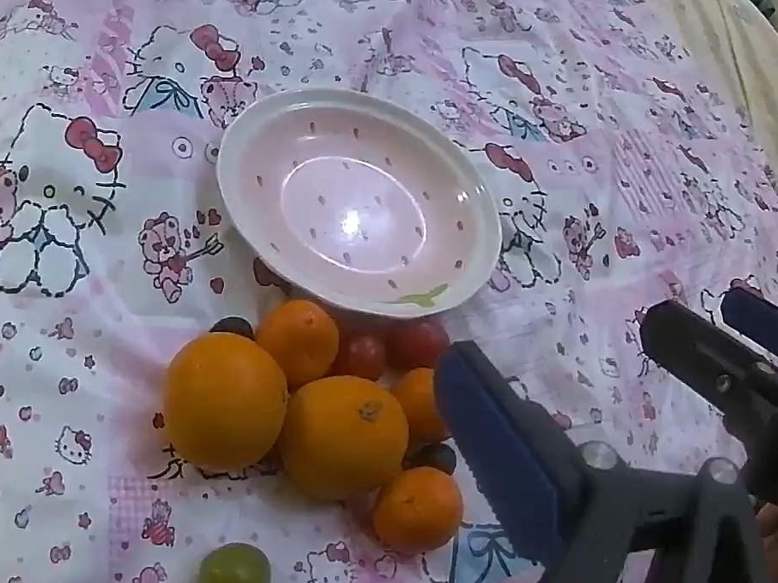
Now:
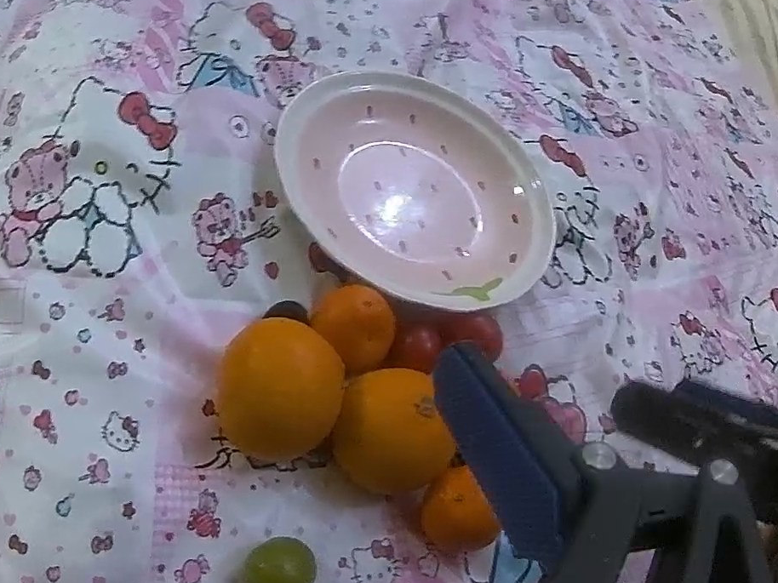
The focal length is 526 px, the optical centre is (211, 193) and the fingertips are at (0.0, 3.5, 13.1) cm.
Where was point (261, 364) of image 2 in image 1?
[205, 378]
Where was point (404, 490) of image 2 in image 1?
[356, 495]
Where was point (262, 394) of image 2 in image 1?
[209, 407]
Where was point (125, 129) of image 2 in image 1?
[72, 153]
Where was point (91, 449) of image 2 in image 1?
[46, 463]
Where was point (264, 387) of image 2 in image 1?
[210, 400]
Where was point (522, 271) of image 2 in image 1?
[468, 277]
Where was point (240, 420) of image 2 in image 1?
[189, 431]
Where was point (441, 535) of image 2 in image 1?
[396, 537]
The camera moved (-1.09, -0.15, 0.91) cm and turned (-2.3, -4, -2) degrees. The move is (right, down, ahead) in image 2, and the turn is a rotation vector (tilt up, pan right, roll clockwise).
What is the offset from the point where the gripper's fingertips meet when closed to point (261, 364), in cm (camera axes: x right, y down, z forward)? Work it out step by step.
Same point in image 1: (205, 378)
Lens distortion: too large to triangulate
Depth ≈ 20.3 cm
Right of the camera ≈ 2.0 cm
Down from the camera ≈ 6.9 cm
Offset = (right, down, depth) − fingertips = (2.0, 6.9, 20.3) − (0.0, 3.5, 13.1) = (2.0, 3.4, 7.2) cm
If I closed now, would that point be between the fingertips? no
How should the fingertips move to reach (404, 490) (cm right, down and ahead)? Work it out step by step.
Same point in image 1: (356, 495)
Lens distortion: too large to triangulate
Depth ≈ 19.5 cm
Right of the camera ≈ 8.6 cm
Down from the camera ≈ 13.2 cm
Offset = (right, down, depth) − fingertips = (8.6, 13.2, 19.5) − (0.0, 3.5, 13.1) = (8.6, 9.7, 6.4) cm
If I closed now, would that point be between the fingertips? no
